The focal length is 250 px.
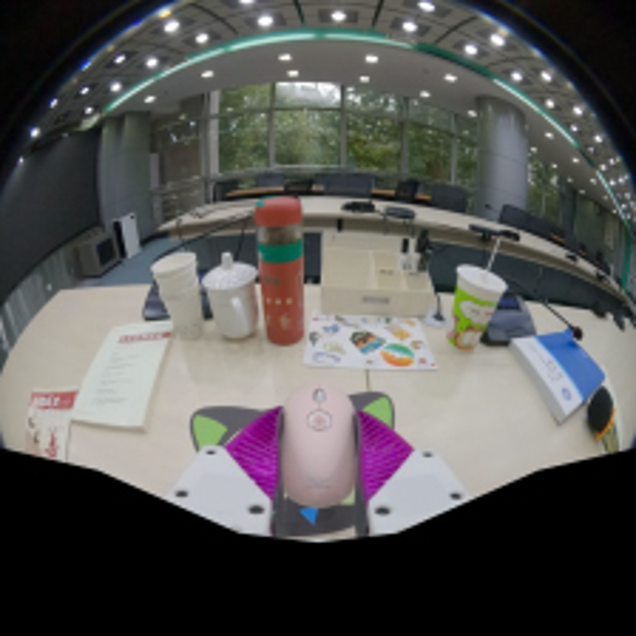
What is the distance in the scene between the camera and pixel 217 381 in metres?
0.33

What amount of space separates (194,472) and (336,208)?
161.7 centimetres

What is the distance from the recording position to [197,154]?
363.2cm

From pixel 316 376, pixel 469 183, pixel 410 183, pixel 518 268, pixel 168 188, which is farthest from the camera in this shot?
pixel 469 183

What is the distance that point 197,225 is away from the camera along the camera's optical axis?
1.44 m

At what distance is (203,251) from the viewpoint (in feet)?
6.03

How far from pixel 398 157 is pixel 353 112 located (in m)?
1.32

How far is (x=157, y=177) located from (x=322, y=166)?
3.49 meters

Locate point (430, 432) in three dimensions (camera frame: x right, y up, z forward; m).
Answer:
(0.137, -0.141, 0.258)

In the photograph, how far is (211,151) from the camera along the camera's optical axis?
372.9 cm

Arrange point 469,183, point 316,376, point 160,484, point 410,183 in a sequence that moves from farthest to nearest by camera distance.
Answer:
point 469,183 → point 410,183 → point 316,376 → point 160,484

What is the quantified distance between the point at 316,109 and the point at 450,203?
3.21m

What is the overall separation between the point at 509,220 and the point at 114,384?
3.90 meters

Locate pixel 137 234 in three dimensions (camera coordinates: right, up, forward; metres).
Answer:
(-3.445, 1.582, 3.587)

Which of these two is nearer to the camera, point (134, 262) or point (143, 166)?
point (134, 262)

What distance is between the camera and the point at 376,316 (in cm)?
46.7

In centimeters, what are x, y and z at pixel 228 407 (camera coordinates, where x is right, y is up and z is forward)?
(-11.4, -11.5, 28.8)

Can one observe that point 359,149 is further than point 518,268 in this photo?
Yes

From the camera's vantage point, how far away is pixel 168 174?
375.8 cm

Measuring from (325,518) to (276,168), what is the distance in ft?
16.60

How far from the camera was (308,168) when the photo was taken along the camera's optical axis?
4.16 m

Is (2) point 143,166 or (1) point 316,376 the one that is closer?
(1) point 316,376

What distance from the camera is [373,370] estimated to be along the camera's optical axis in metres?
0.35
